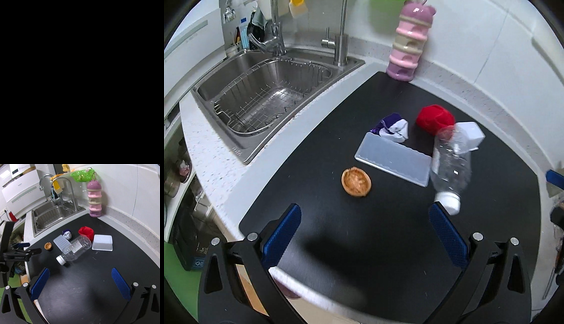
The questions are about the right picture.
Query: How much depth separates the black mat near (353, 252) from the pink stacked container near (410, 42)?
(A) 14.9 cm
(B) 4.2 cm
(C) 9.8 cm
(D) 6.5 cm
Result: C
Query: please estimate depth for the crumpled purple-and-white wrapper near (394, 127)
(A) 21.3 cm
(B) 44.1 cm
Result: A
Query: what depth is the spot at pixel (444, 182) at
(A) 4.7 cm
(B) 18.1 cm
(C) 9.2 cm
(D) 2.4 cm
Result: B
Query: How far into the scene is the spot at pixel (252, 116), counting from the camera?
(A) 23.5 cm
(B) 72.9 cm
(C) 41.4 cm
(D) 13.3 cm
Result: C
